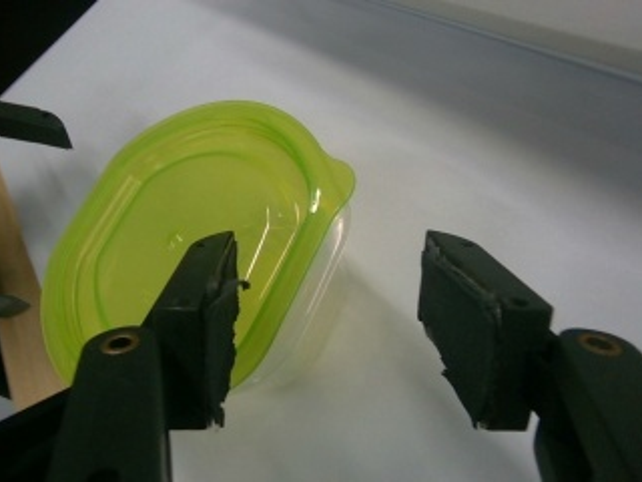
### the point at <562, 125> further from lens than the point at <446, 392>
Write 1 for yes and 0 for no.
1

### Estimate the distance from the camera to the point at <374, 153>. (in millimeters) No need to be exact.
198

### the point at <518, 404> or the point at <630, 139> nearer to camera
point at <518, 404>

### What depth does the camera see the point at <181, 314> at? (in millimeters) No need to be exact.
69

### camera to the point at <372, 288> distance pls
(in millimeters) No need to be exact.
170

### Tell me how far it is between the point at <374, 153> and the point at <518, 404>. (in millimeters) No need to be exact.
140

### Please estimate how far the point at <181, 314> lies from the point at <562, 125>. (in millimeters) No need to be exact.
160

